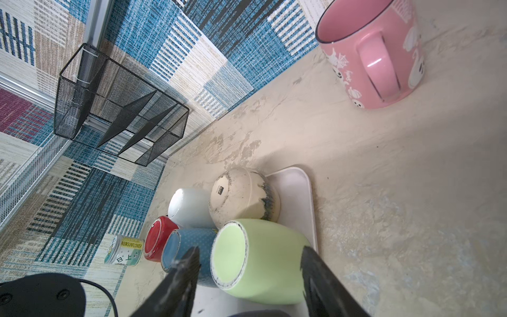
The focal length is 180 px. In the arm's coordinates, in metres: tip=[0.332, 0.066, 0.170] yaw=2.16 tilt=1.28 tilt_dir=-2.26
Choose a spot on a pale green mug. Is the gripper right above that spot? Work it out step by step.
Pale green mug: pixel (257, 248)
Where the gripper would land: (358, 287)
Gap right in the picture: about -0.047 m
Gap up in the picture: about 0.024 m
Picture right, in the arm's axes = (cos(yaw), sin(yaw)) = (cos(2.16), sin(2.16)) = (-0.556, 0.831)
Picture up, in the arm's axes = (-sin(yaw), cos(yaw)) = (-0.831, -0.556)
Move = gap right * picture right + gap up * picture up = -0.047 * (-0.556, 0.831) + 0.024 * (-0.831, -0.556) = (0.006, -0.052) m
New position = tip + move = (0.332, 0.066) + (0.006, -0.052) = (0.338, 0.014) m
Length of the move = sqrt(0.006^2 + (-0.052)^2) = 0.052 m
Lined up (within 0.02 m)? 0.052 >= 0.02, so no
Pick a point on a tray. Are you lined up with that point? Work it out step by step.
Tray: pixel (214, 303)
Where the gripper would land: (358, 287)
Gap right in the picture: about -0.233 m
Gap up in the picture: about -0.005 m
Picture right, in the arm's axes = (cos(yaw), sin(yaw)) = (cos(2.16), sin(2.16)) = (-0.556, 0.831)
Picture up, in the arm's axes = (-sin(yaw), cos(yaw)) = (-0.831, -0.556)
Move = gap right * picture right + gap up * picture up = -0.233 * (-0.556, 0.831) + (-0.005) * (-0.831, -0.556) = (0.134, -0.191) m
New position = tip + move = (0.332, 0.066) + (0.134, -0.191) = (0.466, -0.125) m
Length of the move = sqrt(0.134^2 + (-0.191)^2) = 0.233 m
Lined up (within 0.02 m)? 0.233 >= 0.02, so no
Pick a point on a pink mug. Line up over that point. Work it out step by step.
Pink mug: pixel (367, 34)
Where the gripper would land: (358, 287)
Gap right in the picture: about 0.111 m
Gap up in the picture: about 0.165 m
Picture right, in the arm's axes = (cos(yaw), sin(yaw)) = (cos(2.16), sin(2.16)) = (-0.556, 0.831)
Picture up, in the arm's axes = (-sin(yaw), cos(yaw)) = (-0.831, -0.556)
Move = gap right * picture right + gap up * picture up = 0.111 * (-0.556, 0.831) + 0.165 * (-0.831, -0.556) = (-0.199, 0.001) m
New position = tip + move = (0.332, 0.066) + (-0.199, 0.001) = (0.133, 0.067) m
Length of the move = sqrt((-0.199)^2 + 0.001^2) = 0.199 m
Lined up to begin with (within 0.02 m)? 0.199 >= 0.02, so no
